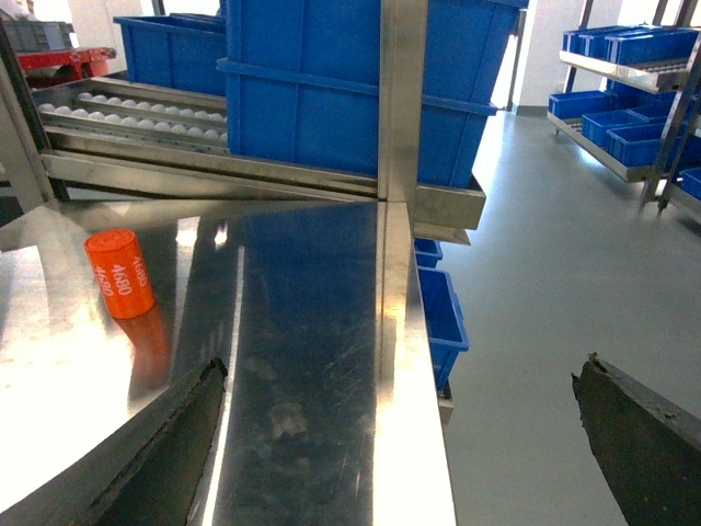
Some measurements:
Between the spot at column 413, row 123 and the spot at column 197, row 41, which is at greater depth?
The spot at column 197, row 41 is further away.
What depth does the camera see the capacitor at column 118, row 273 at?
That's 43.2 cm.
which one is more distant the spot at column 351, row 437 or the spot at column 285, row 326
The spot at column 285, row 326 is the more distant one.
